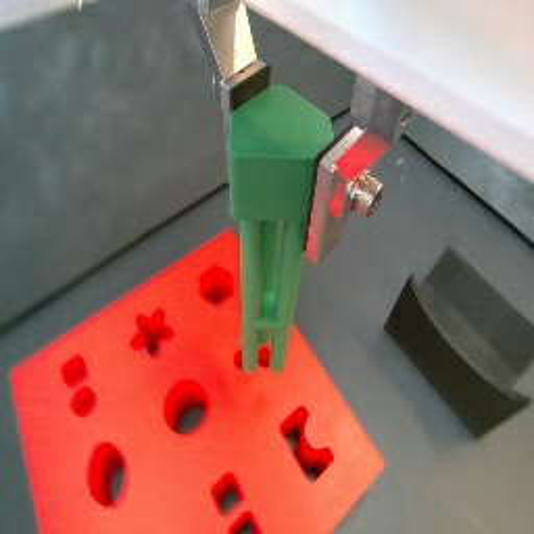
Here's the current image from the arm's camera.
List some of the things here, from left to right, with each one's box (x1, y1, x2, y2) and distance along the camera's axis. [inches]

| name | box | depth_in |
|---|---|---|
| red board with holes | [13, 232, 384, 534] | 10.4 |
| black curved holder | [386, 248, 534, 436] | 14.1 |

